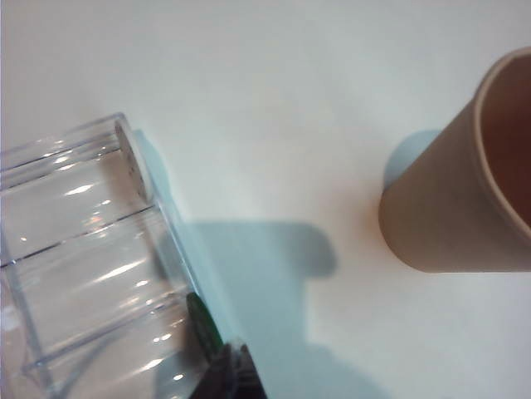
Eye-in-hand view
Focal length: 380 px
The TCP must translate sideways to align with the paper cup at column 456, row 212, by 0.07 m right.
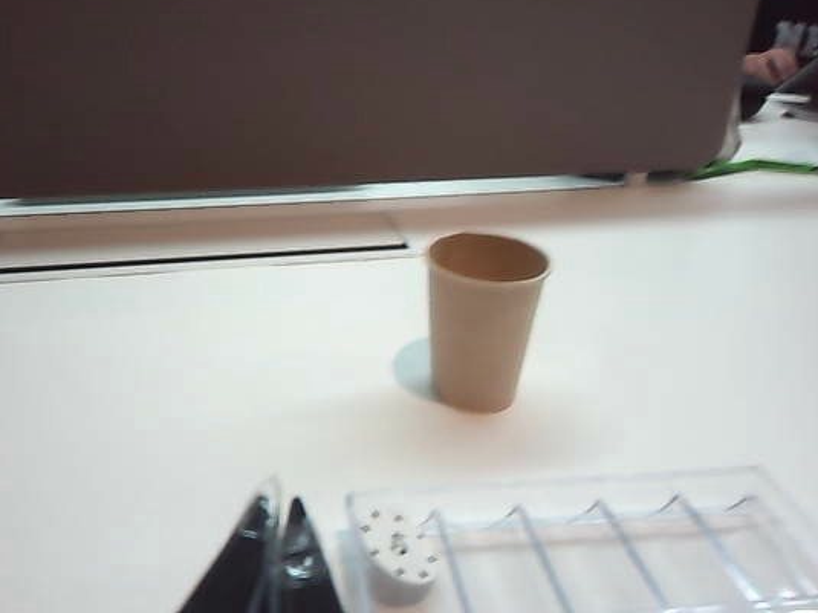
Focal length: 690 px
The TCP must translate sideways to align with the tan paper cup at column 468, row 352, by 0.08 m right.
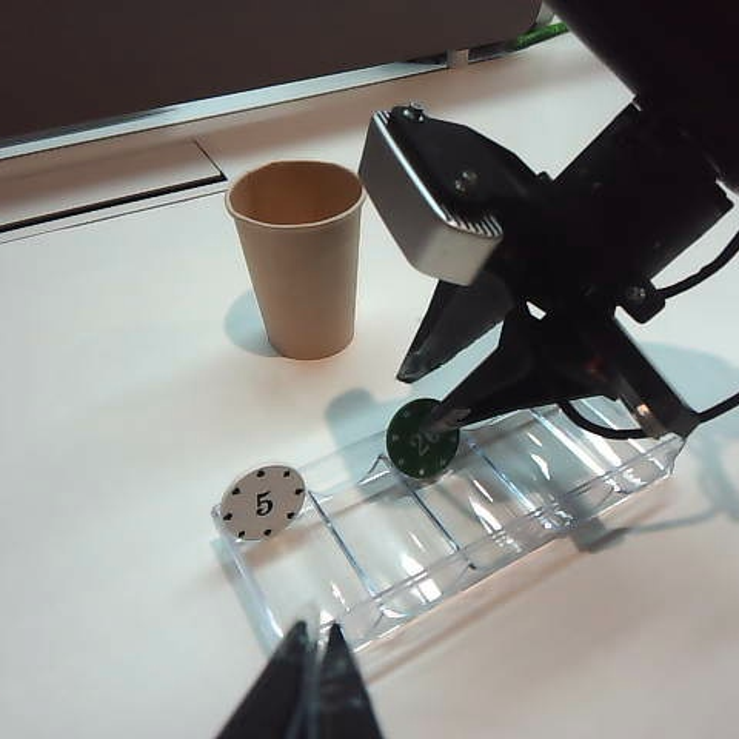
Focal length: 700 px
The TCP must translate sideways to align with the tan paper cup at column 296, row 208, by 0.04 m left.
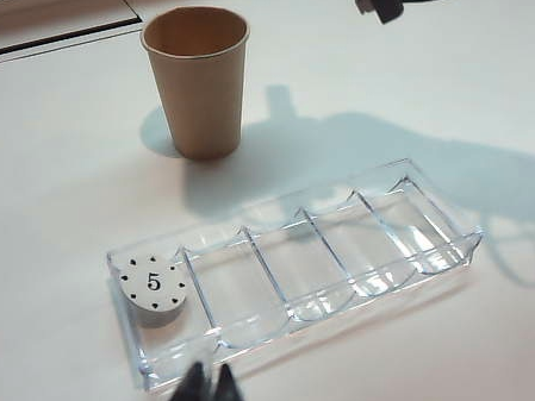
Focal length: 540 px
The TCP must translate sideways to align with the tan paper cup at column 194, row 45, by 0.04 m left.
